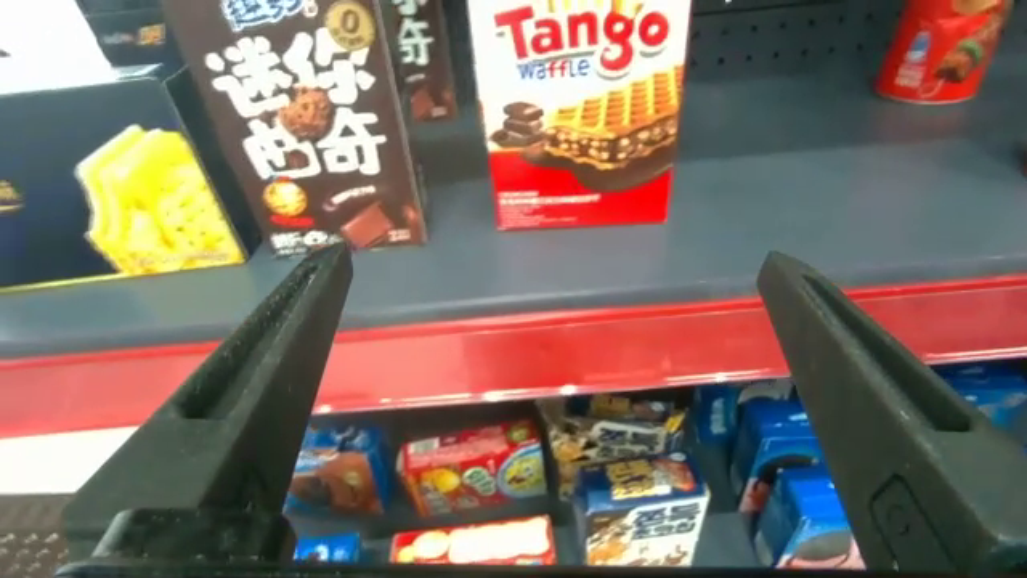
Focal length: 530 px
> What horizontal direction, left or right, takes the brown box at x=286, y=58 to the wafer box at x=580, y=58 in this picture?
right
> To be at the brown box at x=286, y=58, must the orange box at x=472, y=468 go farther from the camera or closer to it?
closer
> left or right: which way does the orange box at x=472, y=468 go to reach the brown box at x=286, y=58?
left
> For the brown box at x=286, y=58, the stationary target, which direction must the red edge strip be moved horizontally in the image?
left
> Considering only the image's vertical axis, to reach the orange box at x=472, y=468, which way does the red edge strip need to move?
down
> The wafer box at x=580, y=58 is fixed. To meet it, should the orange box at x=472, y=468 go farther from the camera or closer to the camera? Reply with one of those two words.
closer
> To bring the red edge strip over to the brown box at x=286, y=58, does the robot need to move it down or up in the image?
up
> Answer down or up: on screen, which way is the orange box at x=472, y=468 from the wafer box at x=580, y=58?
down
